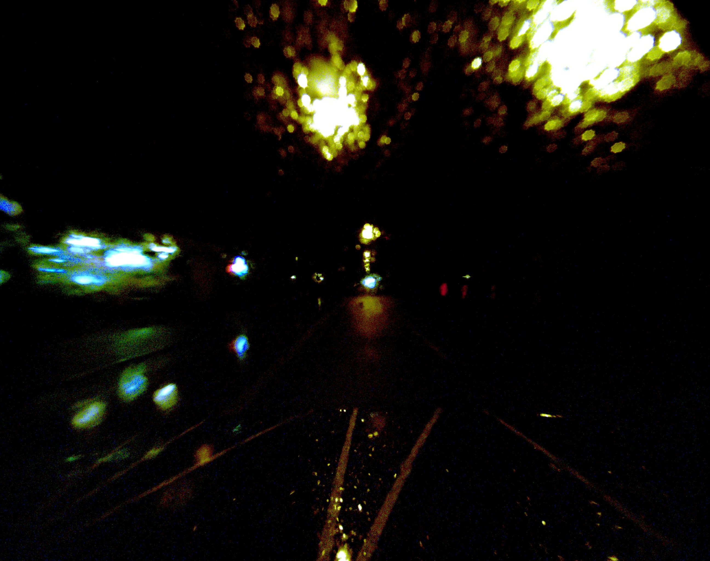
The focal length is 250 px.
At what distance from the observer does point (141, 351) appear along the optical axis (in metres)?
6.25

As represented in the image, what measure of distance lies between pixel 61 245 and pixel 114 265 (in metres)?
1.57

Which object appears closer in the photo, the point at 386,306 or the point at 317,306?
the point at 386,306

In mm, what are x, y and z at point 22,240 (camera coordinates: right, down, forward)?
(-8180, -1046, 6100)

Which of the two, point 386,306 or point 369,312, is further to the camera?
point 386,306

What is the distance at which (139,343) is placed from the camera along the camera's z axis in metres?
6.80

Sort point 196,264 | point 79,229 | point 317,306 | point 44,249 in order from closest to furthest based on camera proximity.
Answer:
point 44,249, point 79,229, point 196,264, point 317,306

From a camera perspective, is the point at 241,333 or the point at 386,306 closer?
the point at 241,333

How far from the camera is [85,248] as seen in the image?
389 inches

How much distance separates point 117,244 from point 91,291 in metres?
3.05

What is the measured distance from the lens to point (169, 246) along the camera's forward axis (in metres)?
9.86

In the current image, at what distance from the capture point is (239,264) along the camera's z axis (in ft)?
58.0

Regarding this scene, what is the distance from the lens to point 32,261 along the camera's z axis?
6.30 metres

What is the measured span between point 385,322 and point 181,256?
11.2 meters

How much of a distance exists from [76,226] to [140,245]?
167cm

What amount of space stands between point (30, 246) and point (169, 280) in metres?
6.10

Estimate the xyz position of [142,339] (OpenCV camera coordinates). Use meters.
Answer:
(-6.30, 1.64, 7.33)

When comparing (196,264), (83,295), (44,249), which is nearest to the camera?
(44,249)

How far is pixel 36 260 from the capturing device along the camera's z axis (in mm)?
6393

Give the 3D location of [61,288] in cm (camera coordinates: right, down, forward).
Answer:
(-1159, 21, 979)

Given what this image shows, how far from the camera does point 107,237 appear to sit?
27.5ft

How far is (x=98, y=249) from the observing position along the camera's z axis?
9.99 meters

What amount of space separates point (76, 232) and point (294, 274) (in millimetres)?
29607
